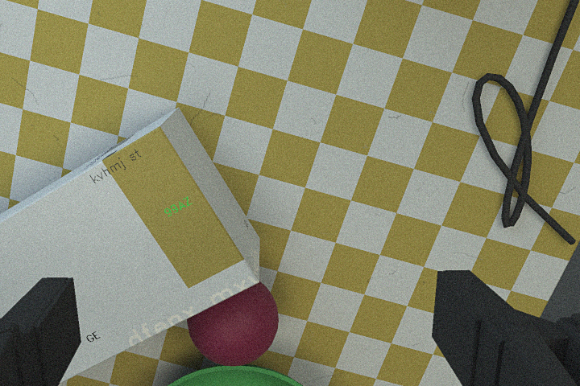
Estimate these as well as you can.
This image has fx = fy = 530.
Gripper-to-ball at (x=236, y=327) alignment offset, please. Left: 1 centimeter, down: 7 centimeters
I'd like to know the vertical offset, gripper frame, from my fingers' line to the spot at pixel (x=17, y=63). Up: 6 centimeters
distance from camera to the spot at pixel (x=17, y=63)? 30 centimeters
Is the box at (x=106, y=234) on the gripper's line, within 4 centimeters? Reply YES or NO. NO
